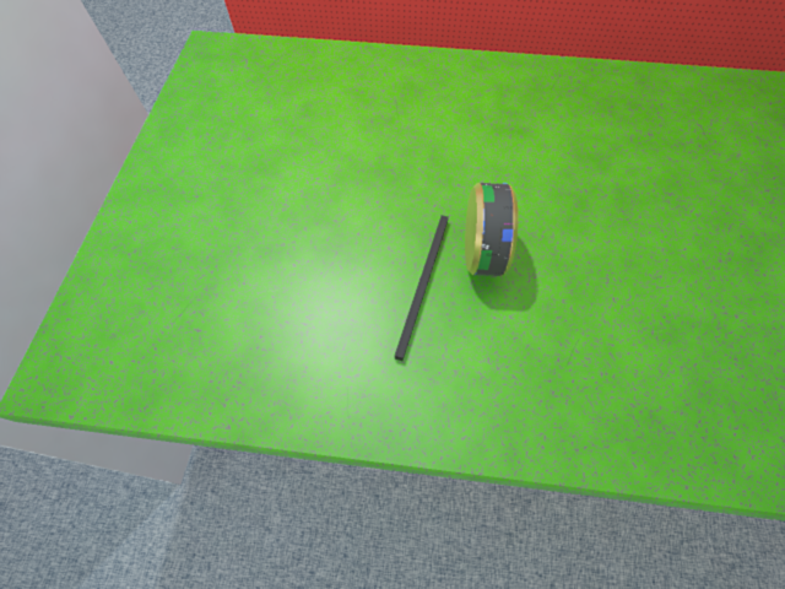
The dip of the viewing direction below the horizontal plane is 63 deg.
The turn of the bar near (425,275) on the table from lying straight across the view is 72 deg.
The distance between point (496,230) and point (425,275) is 8.8 centimeters.
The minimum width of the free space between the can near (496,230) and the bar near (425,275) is 2.0 centimeters.
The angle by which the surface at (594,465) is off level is 0 deg.
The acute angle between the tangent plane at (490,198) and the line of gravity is 85 deg.
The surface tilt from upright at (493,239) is 43 deg.
